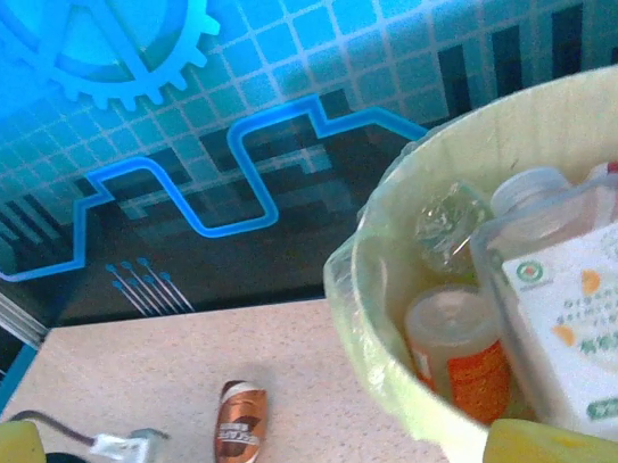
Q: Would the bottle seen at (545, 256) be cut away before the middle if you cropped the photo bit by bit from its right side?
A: yes
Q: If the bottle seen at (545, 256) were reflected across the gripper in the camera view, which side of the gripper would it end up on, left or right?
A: left
